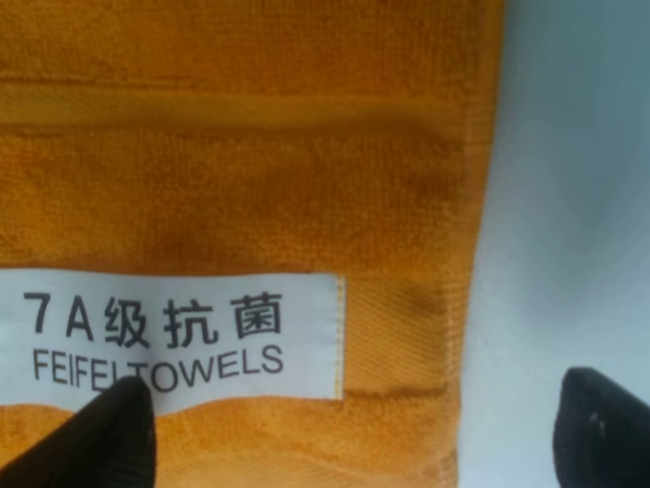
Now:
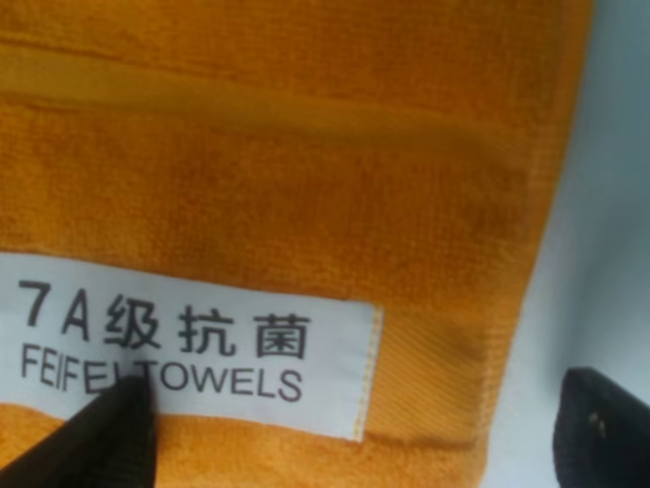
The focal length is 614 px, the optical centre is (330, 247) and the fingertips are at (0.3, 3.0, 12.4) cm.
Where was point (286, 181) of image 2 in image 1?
[249, 173]
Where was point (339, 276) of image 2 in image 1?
[301, 251]
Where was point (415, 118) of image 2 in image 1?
[358, 103]
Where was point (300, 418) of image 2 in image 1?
[284, 387]
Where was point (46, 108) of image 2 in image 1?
[33, 134]
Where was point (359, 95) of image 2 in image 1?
[305, 88]
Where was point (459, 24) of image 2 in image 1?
[384, 14]
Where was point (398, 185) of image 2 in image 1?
[347, 165]
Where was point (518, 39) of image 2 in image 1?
[439, 20]
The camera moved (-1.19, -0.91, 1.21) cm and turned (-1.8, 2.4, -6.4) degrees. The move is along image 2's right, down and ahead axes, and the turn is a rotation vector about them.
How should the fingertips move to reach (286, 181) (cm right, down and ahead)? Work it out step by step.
Match in image 1: (249, 173)
Lens distortion: small
Without the rotation = (249, 173) rotated by (1.8, -2.4, 6.4) degrees = (232, 143)
Parallax in x = 232 − 286 = -54 px
Pixels from centre = 232 − 330 = -98 px
Depth = (focal length × move right − pixels from centre × move ahead) ÷ parallax = (614 × (-1.19) − (-98) × 1.21) ÷ (-54) = (-730.66 − (-118.58)) ÷ (-54) = -612.08 ÷ (-54) = 11.3 cm
Right of the camera = (x − centre x) × depth ÷ focal length = (286 − 330) × 11.3 ÷ 614 = -0.8 cm
Down from the camera = (y − centre y) × depth ÷ focal length = (181 − 247) × 11.3 ÷ 614 = -1.2 cm
From the fingertips = (right, down, depth) − fingertips = (-0.8, -1.2, 11.3) − (0.3, 3.0, 12.4) = (-1.1, -4.2, -1.1) cm
Is that point where the fingertips would close? no
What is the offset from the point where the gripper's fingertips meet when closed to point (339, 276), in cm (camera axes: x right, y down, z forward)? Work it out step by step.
Match in image 1: (301, 251)
Lens distortion: small
Without the rotation = (301, 251) rotated by (1.8, -2.4, 6.4) degrees = (276, 227)
Parallax in x = 276 − 339 = -63 px
Pixels from centre = 276 − 330 = -54 px
Depth = (focal length × move right − pixels from centre × move ahead) ÷ parallax = (614 × (-1.19) − (-54) × 1.21) ÷ (-63) = (-730.66 − (-65.34)) ÷ (-63) = -665.32 ÷ (-63) = 10.6 cm
Right of the camera = (x − centre x) × depth ÷ focal length = (339 − 330) × 10.6 ÷ 614 = 0.2 cm
Down from the camera = (y − centre y) × depth ÷ focal length = (276 − 247) × 10.6 ÷ 614 = 0.5 cm
From the fingertips = (right, down, depth) − fingertips = (0.2, 0.5, 10.6) − (0.3, 3.0, 12.4) = (-0.1, -2.5, -1.8) cm
Is that point where the fingertips would close? no
